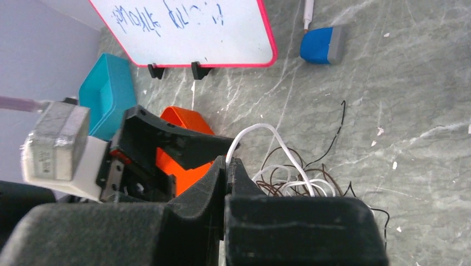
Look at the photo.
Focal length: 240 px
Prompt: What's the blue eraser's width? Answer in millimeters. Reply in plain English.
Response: My estimate is 55 millimetres.

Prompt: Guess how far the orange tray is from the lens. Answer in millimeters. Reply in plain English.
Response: Roughly 412 millimetres from the viewpoint.

